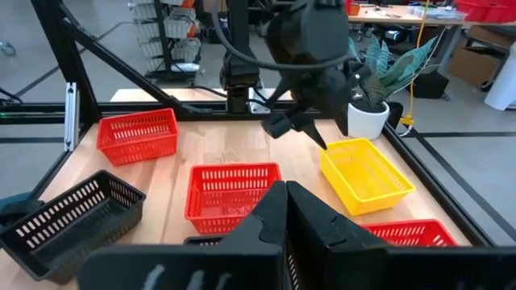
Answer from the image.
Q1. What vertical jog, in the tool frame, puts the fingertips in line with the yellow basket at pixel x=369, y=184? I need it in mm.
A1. For the arm to point straight at the yellow basket at pixel x=369, y=184, its up/down shift in the gripper's frame is 191mm down.

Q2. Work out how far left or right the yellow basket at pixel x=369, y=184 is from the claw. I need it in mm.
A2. Roughly 204mm to the right for the yellow basket at pixel x=369, y=184.

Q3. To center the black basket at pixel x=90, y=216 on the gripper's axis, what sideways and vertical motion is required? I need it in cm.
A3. To line the gripper up with the black basket at pixel x=90, y=216 in its own frame, it should move 28.6cm to the left and 19.9cm down.

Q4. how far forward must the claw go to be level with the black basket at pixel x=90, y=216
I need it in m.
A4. The black basket at pixel x=90, y=216 is 0.259m ahead.

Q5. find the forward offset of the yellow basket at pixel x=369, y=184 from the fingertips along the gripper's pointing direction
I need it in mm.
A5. Roughly 351mm.

